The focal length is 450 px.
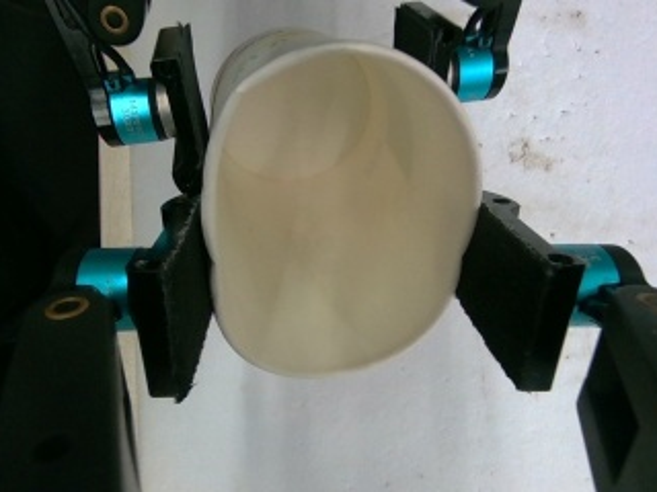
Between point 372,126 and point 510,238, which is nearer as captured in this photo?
point 510,238

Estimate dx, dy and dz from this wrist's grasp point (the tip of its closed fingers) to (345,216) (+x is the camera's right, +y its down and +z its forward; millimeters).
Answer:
(4, -16, 32)

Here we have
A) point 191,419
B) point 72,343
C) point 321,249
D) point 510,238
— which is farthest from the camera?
point 191,419

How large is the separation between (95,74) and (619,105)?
0.745 feet

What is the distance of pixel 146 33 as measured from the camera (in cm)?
18.9

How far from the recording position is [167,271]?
72mm

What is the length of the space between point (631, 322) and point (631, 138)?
18.9 centimetres

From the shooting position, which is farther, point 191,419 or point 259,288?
point 191,419

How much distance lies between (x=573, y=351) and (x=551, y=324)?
14.1cm

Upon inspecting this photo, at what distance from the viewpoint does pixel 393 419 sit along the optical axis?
0.610ft

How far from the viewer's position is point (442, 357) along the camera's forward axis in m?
0.192

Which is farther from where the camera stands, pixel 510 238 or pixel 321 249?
pixel 321 249

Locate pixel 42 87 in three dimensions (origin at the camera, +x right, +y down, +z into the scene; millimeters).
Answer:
(-185, -103, 274)

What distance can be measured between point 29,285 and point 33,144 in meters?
0.090

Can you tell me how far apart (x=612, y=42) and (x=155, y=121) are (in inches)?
8.85

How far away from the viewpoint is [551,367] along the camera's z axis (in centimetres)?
8.7

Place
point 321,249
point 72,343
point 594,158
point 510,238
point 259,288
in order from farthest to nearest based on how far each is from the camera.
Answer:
1. point 594,158
2. point 321,249
3. point 259,288
4. point 510,238
5. point 72,343

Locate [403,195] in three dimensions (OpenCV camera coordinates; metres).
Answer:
(0.020, -0.014, 0.124)

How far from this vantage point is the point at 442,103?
90 millimetres

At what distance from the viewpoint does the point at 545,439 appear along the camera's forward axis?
195 mm

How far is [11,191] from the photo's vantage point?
0.266 metres

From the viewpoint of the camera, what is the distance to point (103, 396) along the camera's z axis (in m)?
0.053

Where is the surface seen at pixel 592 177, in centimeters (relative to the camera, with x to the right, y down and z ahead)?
(12.0, -3.2, 21.2)

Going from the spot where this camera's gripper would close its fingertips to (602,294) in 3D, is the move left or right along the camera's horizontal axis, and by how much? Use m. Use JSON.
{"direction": "right", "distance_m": 0.047}

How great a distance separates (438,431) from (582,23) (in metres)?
0.202

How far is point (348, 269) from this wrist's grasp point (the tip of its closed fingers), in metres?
0.016

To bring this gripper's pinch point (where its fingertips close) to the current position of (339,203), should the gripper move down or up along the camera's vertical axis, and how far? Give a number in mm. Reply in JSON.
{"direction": "up", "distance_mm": 20}
